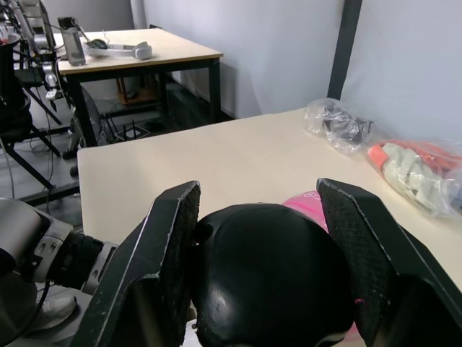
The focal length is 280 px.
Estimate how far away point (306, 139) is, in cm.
79.5
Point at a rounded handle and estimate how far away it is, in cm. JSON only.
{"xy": [271, 278], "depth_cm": 6.6}
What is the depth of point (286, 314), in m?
0.06
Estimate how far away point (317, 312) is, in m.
0.06
